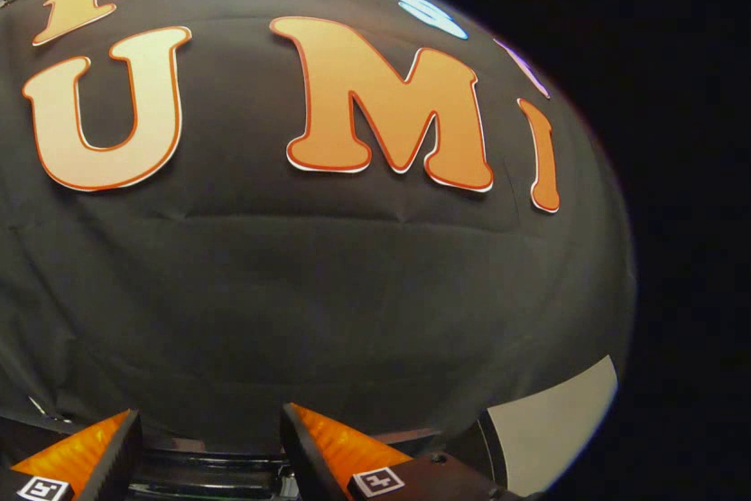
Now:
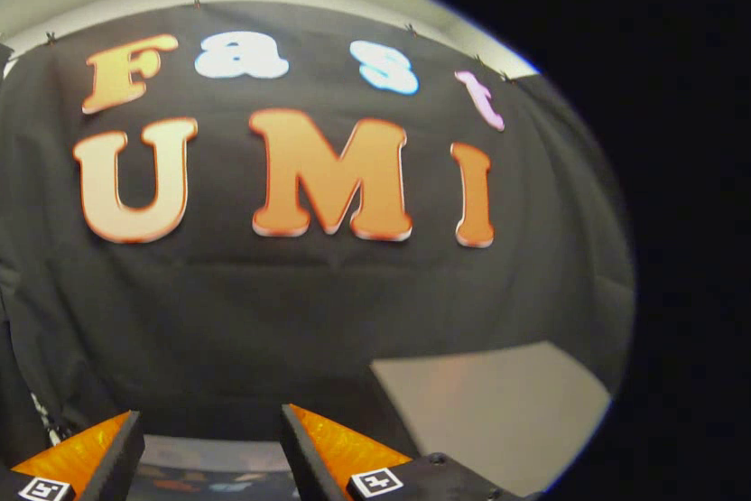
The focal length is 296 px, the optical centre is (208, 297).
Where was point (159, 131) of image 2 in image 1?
[134, 43]
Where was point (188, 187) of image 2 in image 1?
[182, 109]
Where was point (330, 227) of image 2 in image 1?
[399, 166]
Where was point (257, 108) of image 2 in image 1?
[278, 15]
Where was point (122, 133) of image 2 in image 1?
[83, 56]
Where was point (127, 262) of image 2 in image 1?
[106, 220]
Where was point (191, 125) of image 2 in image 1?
[181, 31]
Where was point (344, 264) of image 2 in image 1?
[411, 219]
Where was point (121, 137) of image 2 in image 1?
[82, 61]
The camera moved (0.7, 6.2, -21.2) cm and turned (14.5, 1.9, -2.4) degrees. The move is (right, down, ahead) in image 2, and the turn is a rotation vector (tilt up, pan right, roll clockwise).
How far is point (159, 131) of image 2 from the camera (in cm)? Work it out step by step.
Same point in image 1: (134, 43)
Lens distortion: too large to triangulate
Depth by eye ~ 60.0 cm
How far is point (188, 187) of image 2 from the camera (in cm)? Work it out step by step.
Same point in image 1: (182, 109)
Lens distortion: too large to triangulate
Depth by eye ~ 63.3 cm
